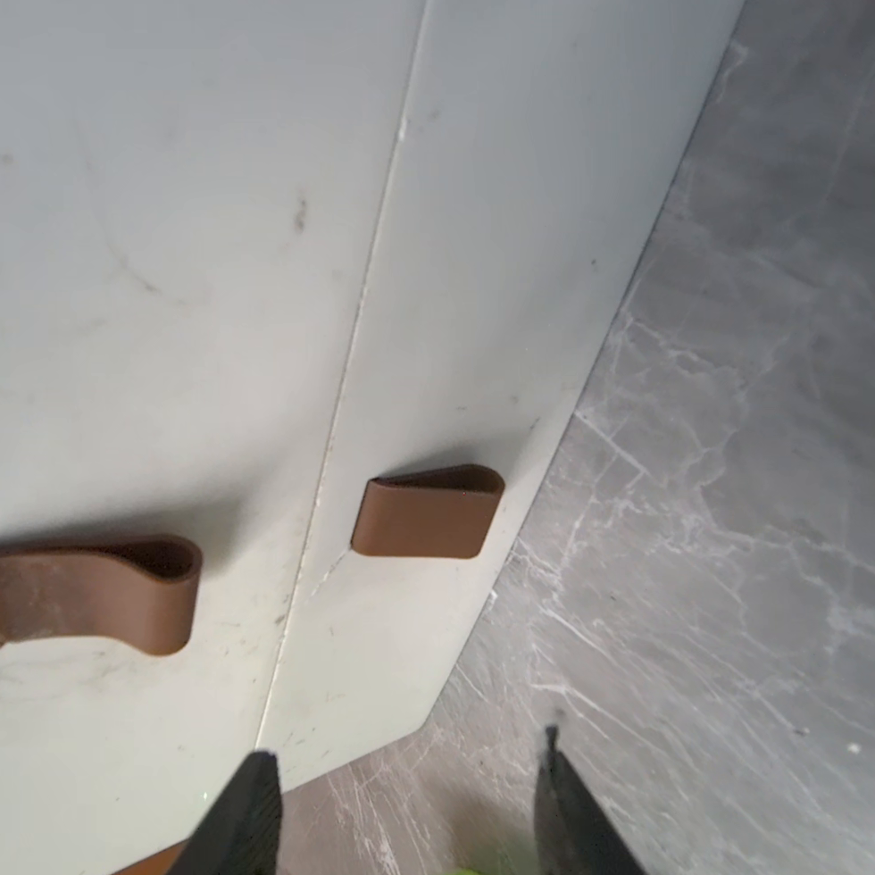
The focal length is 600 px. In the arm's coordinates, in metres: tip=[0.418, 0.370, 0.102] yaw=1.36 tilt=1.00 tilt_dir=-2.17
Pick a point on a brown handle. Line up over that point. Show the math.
Brown handle: at (429, 512)
Spot straight below the gripper: (703, 645)
Gap right in the picture ≈ -0.044 m
Gap up in the picture ≈ 0.027 m
Picture right, in the arm's axes = (cos(yaw), sin(yaw)) = (cos(1.36), sin(1.36)) = (0.209, 0.978)
Picture up, in the arm's axes = (-sin(yaw), cos(yaw)) = (-0.978, 0.209)
Move = gap right × picture right + gap up × picture up = -0.044 × (0.209, 0.978) + 0.027 × (-0.978, 0.209) = (-0.036, -0.037) m
New position = tip + move = (0.418, 0.370) + (-0.036, -0.037) = (0.382, 0.333) m
Distance to move = √((-0.036)² + (-0.037)²) = 0.052 m
Lined up before moving (within 0.02 m)? 0.052 ≥ 0.02, so no
